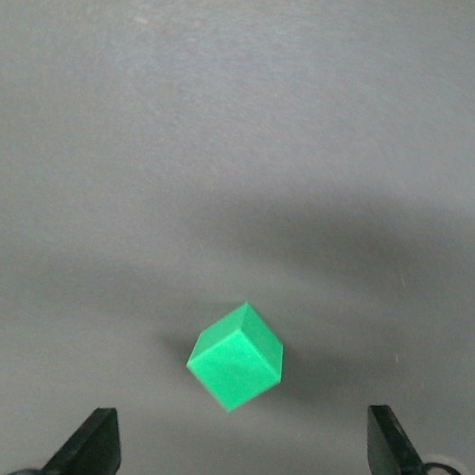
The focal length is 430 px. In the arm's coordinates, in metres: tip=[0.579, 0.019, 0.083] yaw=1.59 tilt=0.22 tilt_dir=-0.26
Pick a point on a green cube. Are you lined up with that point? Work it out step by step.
Green cube: at (234, 357)
Going straight down, the gripper lands at: (257, 366)
Offset right in the picture: about -0.012 m
Offset up in the picture: about 0.005 m
Picture right, in the arm's axes = (cos(yaw), sin(yaw)) = (cos(1.59), sin(1.59)) = (-0.019, 1.000)
Picture up, in the arm's axes = (-sin(yaw), cos(yaw)) = (-1.000, -0.019)
Move = offset right * picture right + offset up * picture up = -0.012 * (-0.019, 1.000) + 0.005 * (-1.000, -0.019) = (-0.005, -0.012) m
Target = tip + move = (0.579, 0.019) + (-0.005, -0.012) = (0.574, 0.007) m
Length of the move = sqrt((-0.005)^2 + (-0.012)^2) = 0.013 m
Lined up (within 0.02 m)? 0.013 < 0.02, so yes
